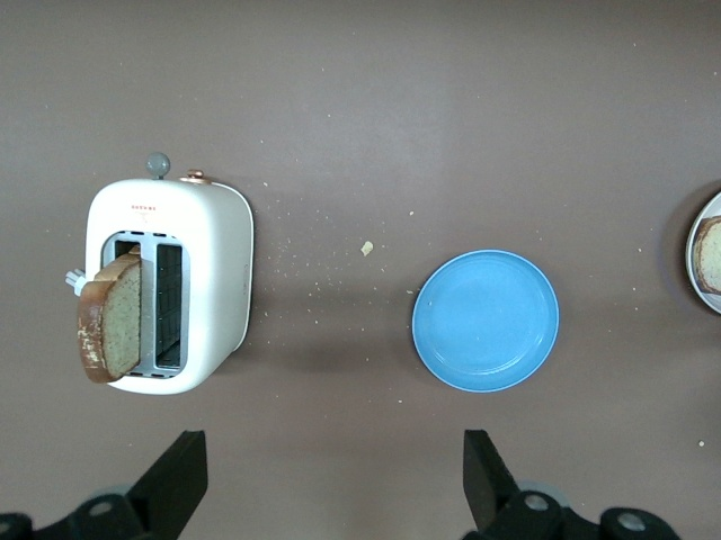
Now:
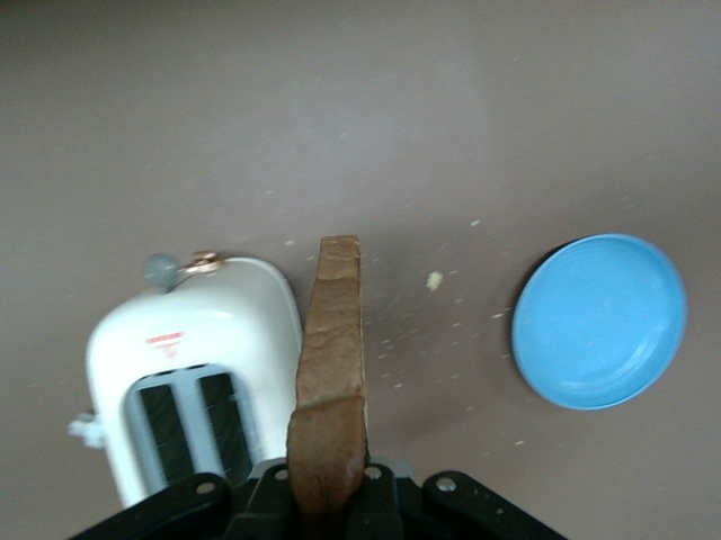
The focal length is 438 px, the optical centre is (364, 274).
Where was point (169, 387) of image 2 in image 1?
[139, 245]
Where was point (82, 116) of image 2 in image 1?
[141, 45]
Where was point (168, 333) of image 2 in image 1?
[146, 205]
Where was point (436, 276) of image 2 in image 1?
[370, 245]
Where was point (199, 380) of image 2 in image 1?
[160, 246]
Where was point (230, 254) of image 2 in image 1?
[218, 180]
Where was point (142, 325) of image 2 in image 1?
[132, 195]
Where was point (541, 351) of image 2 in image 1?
[436, 330]
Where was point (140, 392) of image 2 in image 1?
[117, 242]
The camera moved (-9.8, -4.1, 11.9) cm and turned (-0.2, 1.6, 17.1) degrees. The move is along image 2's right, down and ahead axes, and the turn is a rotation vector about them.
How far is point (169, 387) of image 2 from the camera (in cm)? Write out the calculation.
Same point in image 1: (139, 245)
Lens distortion: small
Corrected for the turn = (139, 245) rotated by (0.2, -1.6, -17.1) degrees = (125, 313)
Parallax in y = 313 - 387 = -74 px
Pixels from centre = 313 - 274 = 39 px
Depth = (focal length * move down - pixels from centre * move ahead) / parallax = (438 * (-4.1) - 39 * 11.9) / (-74) = (-1795.8 - 464.1) / (-74) = -2259.9 / (-74) = 30.5 cm
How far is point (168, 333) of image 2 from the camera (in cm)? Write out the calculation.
Same point in image 1: (146, 205)
Lens distortion: small
Corrected for the turn = (146, 205) rotated by (0.2, -1.6, -17.1) degrees = (119, 272)
Parallax in y = 272 - 333 = -61 px
Pixels from centre = 272 - 274 = -2 px
Depth = (focal length * move down - pixels from centre * move ahead) / parallax = (438 * (-4.1) - (-2) * 11.9) / (-61) = (-1795.8 - (-23.8)) / (-61) = -1772 / (-61) = 29.0 cm
